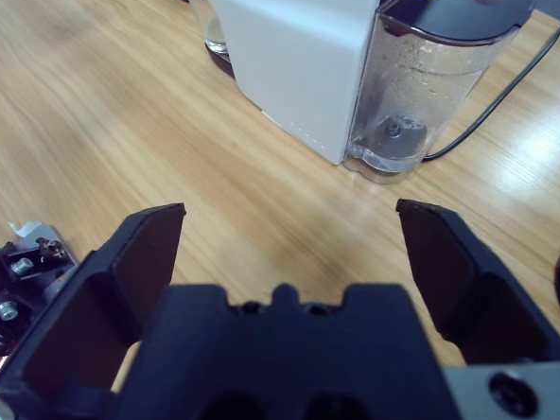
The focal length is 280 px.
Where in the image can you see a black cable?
[500, 97]

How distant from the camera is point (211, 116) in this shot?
0.367m

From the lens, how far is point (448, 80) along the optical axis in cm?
17.9

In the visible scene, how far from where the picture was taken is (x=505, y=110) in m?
0.337

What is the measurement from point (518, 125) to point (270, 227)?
0.317m

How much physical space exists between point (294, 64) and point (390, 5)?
3.82 inches

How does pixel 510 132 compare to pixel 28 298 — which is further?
pixel 510 132

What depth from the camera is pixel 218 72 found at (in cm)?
40.0

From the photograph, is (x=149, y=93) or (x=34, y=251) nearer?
(x=34, y=251)

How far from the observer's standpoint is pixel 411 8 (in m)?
0.168

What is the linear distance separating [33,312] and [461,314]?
0.340 m

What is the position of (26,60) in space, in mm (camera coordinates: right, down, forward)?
(-407, -240, 448)

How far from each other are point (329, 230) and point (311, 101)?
0.420 feet

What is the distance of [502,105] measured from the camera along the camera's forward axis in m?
0.340

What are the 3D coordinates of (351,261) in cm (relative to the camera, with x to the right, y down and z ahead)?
(7.1, 5.1, 27.6)

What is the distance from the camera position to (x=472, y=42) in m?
0.155

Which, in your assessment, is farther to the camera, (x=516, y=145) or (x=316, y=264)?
(x=516, y=145)

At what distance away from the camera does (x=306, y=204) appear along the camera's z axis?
1.004 ft
